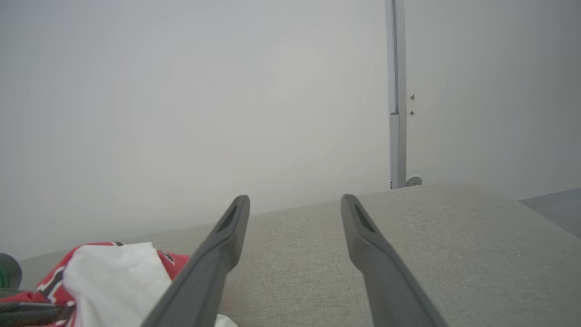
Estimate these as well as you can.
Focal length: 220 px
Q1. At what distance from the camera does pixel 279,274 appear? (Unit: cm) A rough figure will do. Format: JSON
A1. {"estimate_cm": 27}

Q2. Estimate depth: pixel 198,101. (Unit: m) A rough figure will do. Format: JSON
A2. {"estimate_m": 0.50}

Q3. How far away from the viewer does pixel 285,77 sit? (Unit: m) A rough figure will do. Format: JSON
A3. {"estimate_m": 0.49}

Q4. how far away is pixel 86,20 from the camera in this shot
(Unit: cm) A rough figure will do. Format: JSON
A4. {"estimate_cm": 42}

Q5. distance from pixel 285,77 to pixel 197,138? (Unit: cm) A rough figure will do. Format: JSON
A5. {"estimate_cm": 25}

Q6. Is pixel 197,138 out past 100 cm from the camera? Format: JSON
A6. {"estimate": false}

